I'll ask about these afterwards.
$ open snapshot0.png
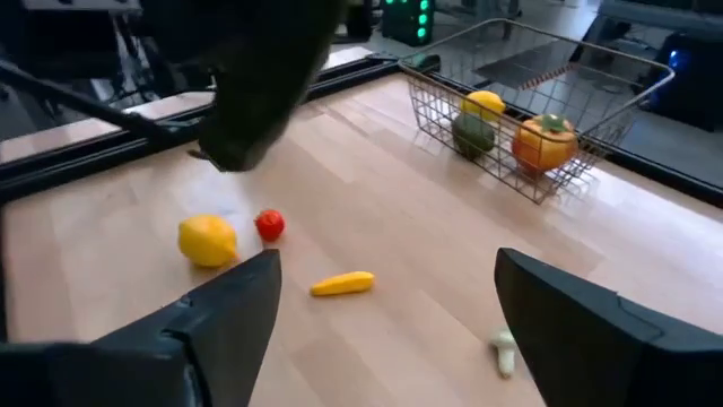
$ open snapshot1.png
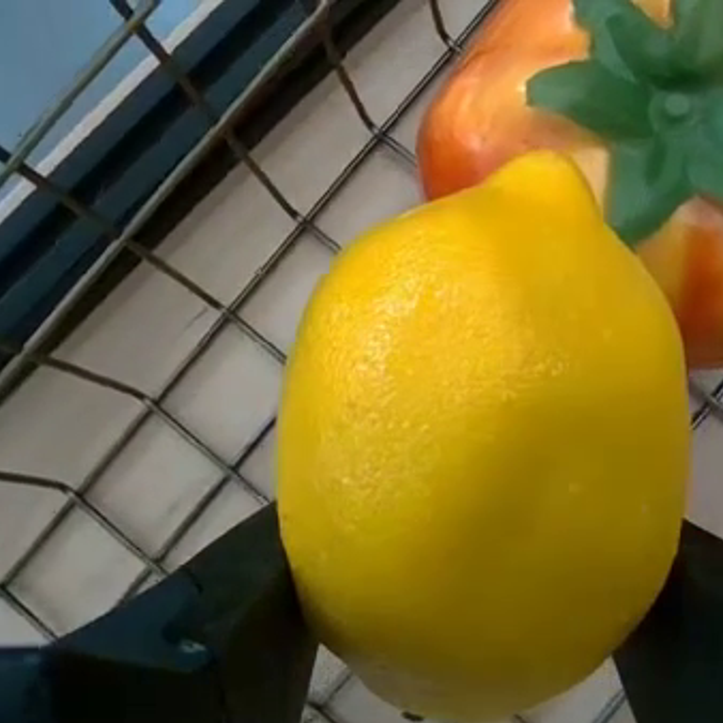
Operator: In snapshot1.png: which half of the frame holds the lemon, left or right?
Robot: right
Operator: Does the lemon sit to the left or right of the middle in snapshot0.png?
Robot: left
